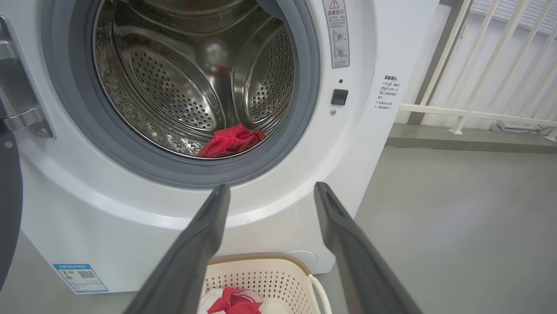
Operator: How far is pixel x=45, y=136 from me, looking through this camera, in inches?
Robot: 9.6
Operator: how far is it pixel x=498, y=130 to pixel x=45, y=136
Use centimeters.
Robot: 222.5
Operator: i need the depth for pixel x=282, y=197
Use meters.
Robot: 0.365
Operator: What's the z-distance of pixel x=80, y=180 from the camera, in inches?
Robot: 11.2
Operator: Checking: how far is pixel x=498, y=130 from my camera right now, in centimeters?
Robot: 144.6
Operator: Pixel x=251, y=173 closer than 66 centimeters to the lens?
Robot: yes
